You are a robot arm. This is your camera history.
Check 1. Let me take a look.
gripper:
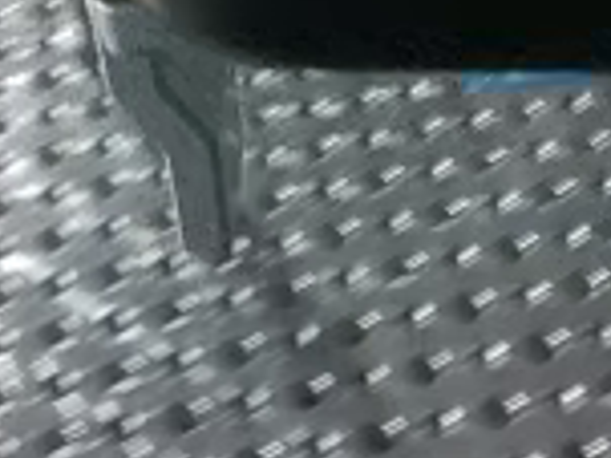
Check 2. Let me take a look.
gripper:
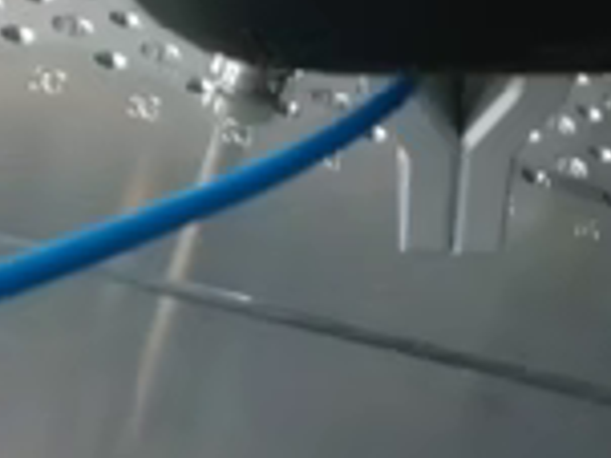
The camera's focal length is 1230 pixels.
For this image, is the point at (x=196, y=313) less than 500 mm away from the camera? Yes.
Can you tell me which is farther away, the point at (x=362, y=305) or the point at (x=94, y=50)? The point at (x=94, y=50).
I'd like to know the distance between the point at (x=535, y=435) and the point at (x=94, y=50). 126 mm.
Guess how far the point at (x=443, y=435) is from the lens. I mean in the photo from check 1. 278 mm.
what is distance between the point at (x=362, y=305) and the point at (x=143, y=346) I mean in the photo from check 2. 44 mm.
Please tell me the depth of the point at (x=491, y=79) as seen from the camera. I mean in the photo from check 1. 338 mm.
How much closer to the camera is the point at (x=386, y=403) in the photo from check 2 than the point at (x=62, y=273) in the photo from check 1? 106 mm.
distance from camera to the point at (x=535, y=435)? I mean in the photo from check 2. 210 mm.
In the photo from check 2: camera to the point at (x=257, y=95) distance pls 272 mm.
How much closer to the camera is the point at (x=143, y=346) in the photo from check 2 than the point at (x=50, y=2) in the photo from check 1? 168 mm.
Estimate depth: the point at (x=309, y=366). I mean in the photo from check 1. 291 mm.
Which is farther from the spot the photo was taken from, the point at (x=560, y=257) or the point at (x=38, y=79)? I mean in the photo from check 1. The point at (x=38, y=79).
